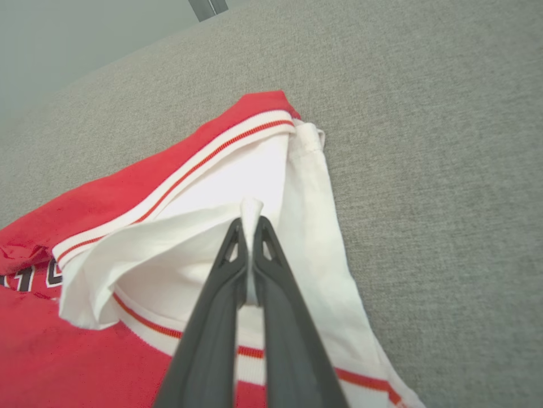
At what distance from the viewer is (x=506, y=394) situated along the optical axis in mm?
97

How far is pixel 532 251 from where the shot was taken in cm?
11.4

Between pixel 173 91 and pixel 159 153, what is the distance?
0.269 feet

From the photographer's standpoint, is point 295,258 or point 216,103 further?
point 216,103

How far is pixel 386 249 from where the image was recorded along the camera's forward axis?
0.129 meters

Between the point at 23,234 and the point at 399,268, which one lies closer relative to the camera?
the point at 399,268

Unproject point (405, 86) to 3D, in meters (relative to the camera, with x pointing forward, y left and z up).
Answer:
(0.167, -0.077, 0.068)

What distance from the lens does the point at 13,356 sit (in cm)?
14.9

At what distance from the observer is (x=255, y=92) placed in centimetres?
20.4

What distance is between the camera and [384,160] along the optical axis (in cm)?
14.8

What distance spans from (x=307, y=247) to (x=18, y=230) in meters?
0.231

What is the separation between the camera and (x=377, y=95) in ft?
0.558

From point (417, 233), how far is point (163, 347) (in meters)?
0.129

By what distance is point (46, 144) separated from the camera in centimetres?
27.4

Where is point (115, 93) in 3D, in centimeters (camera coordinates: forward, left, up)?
(27.9, 16.8, 11.9)

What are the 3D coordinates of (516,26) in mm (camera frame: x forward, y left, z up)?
(167, -142, 103)

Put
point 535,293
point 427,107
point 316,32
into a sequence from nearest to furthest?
point 535,293 < point 427,107 < point 316,32

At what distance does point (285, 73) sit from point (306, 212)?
11.8 cm

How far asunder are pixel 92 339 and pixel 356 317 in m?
0.141

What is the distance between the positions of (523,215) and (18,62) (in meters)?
0.879

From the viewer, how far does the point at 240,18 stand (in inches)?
10.71

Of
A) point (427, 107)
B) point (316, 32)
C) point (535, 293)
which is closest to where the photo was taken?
point (535, 293)
